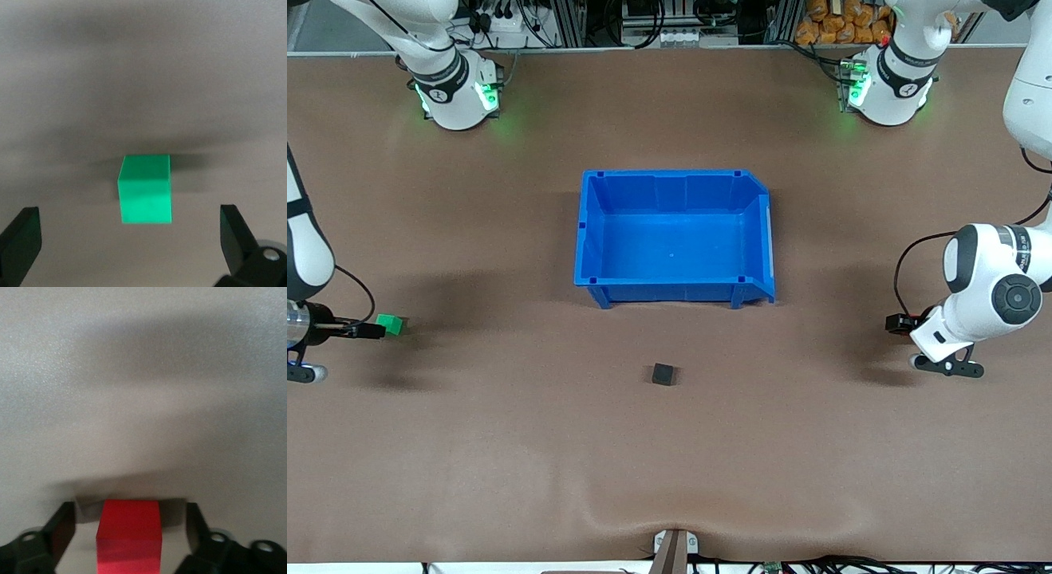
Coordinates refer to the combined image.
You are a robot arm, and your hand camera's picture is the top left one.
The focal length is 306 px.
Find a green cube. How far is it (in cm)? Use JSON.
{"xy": [145, 190], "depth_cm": 21.0}
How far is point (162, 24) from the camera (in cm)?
20.5
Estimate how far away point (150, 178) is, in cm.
21.1
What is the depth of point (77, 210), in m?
0.262
